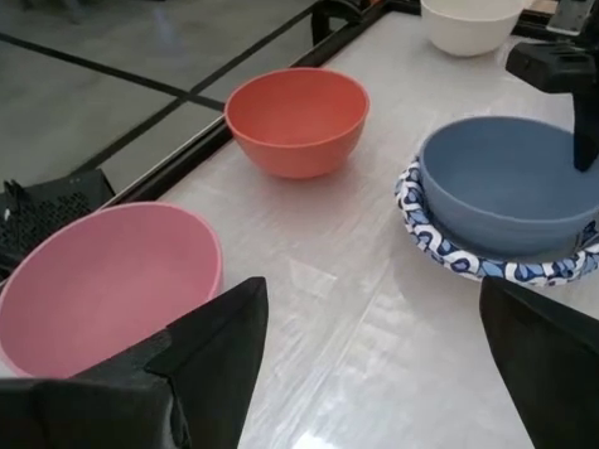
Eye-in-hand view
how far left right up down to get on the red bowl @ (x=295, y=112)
left: 6.0cm; up: 1.4cm
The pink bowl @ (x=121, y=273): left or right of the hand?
left
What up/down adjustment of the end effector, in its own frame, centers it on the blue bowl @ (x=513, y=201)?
down: 5.4cm
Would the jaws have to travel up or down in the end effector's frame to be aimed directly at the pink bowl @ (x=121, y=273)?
down
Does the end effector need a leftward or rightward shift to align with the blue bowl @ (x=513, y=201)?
right
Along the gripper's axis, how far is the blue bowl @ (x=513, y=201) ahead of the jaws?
27.0cm
